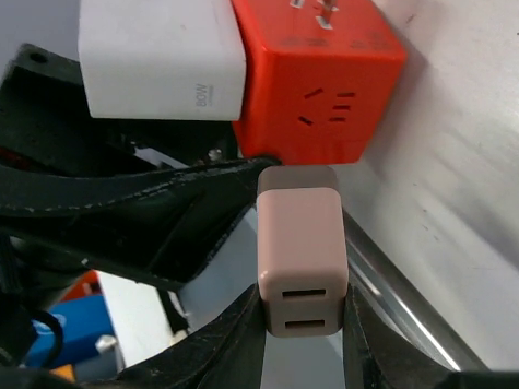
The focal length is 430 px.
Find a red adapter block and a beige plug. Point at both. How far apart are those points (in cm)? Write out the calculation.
Red adapter block: at (319, 82), depth ~ 16.3 cm
Beige plug: at (303, 260), depth ~ 12.0 cm
Difference across the image ~ 6.6 cm
Depth difference = 16.3 - 12.0 = 4.3 cm
Distance = sqrt(difference across the image**2 + depth difference**2) = sqrt(6.6**2 + 4.3**2) = 7.9 cm
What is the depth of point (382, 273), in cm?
23.9
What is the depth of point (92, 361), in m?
2.538
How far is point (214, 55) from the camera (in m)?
0.154
